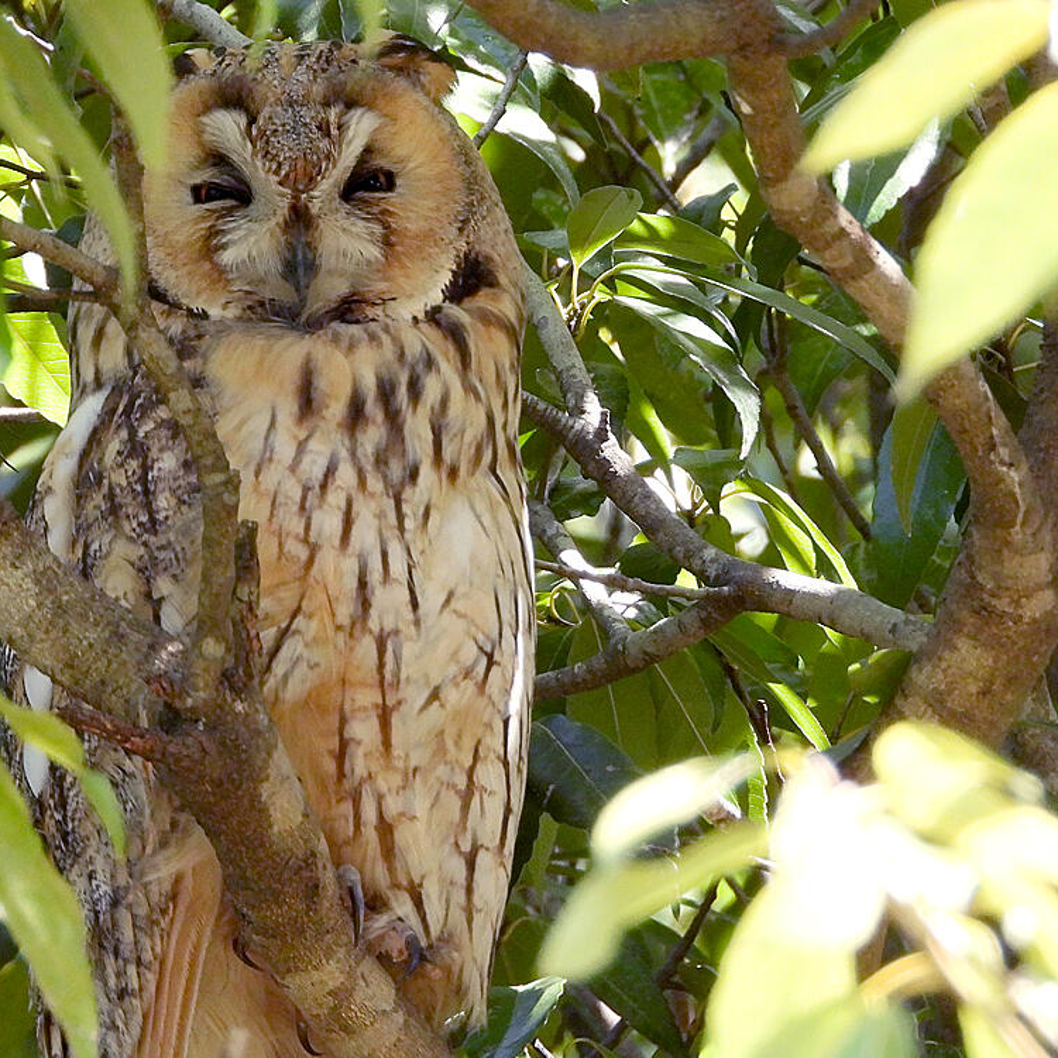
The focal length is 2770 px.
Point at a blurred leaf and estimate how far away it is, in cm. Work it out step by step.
Location: (638, 897)
Edges: (539, 957), (756, 824)
Apparent span = sqrt((756 - 539)**2 + (957 - 824)**2) = 255 px
Real span ~ 6.2 cm
Depth = focal length * real span / apparent span = 2770 * 6.2 / 255 = 67.3 cm
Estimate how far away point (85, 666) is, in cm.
94.1
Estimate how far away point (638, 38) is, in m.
0.912
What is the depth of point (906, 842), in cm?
67.7
